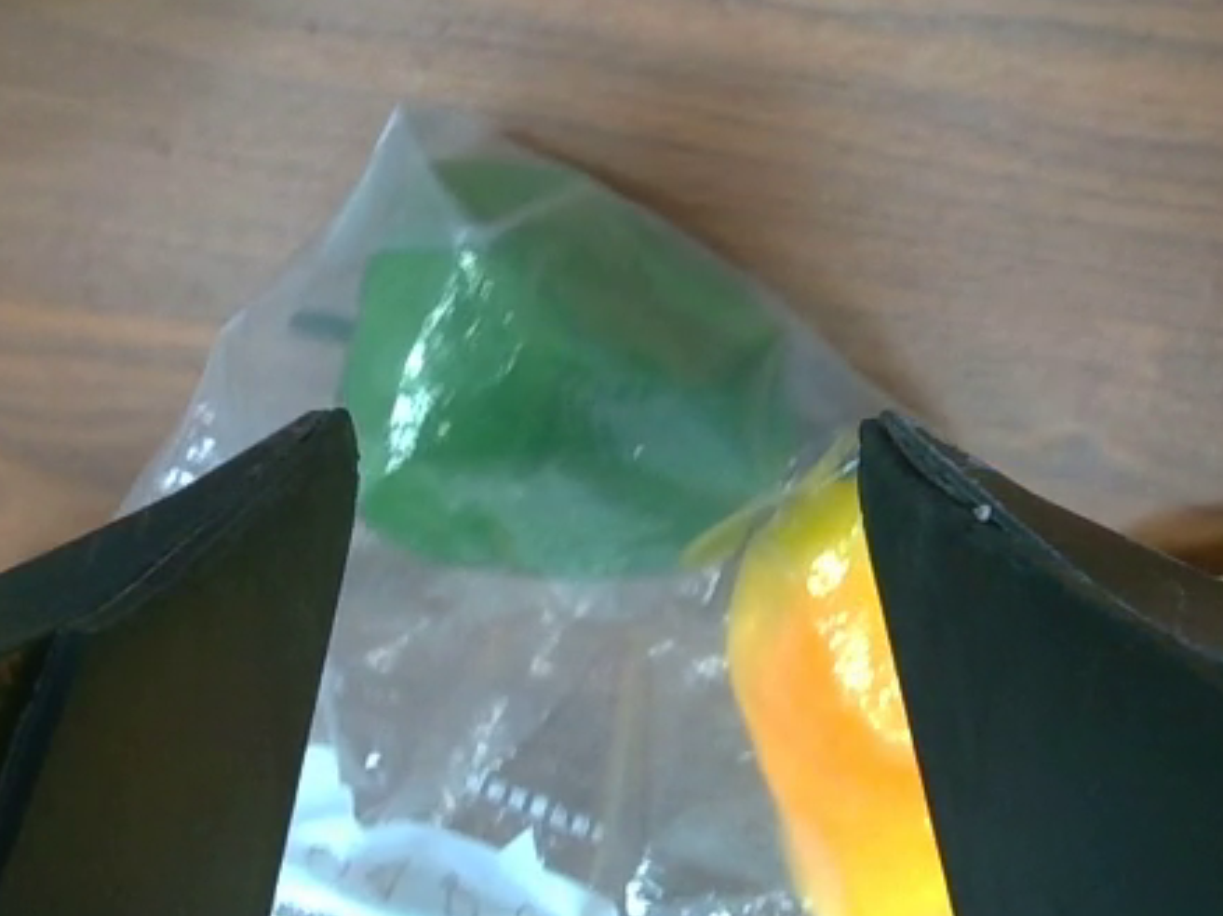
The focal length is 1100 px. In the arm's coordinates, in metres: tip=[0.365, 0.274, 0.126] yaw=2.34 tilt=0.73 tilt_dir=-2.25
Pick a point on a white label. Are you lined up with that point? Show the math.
White label: pixel (406, 883)
Going straight down, the gripper lands at: (632, 365)
Offset right in the picture ~ -0.060 m
Offset up in the picture ~ -0.140 m
Picture right, in the arm's axes = (cos(yaw), sin(yaw)) = (cos(2.34), sin(2.34)) = (-0.696, 0.718)
Picture up, in the arm's axes = (-sin(yaw), cos(yaw)) = (-0.718, -0.696)
Move = offset right * picture right + offset up * picture up = -0.060 * (-0.696, 0.718) + (-0.140) * (-0.718, -0.696) = (0.142, 0.054) m
Goal = tip + move = (0.365, 0.274) + (0.142, 0.054) = (0.507, 0.328) m
Length of the move = sqrt(0.142**2 + 0.054**2) = 0.152 m
Lined up (within 0.02 m)? 0.152 >= 0.02, so no
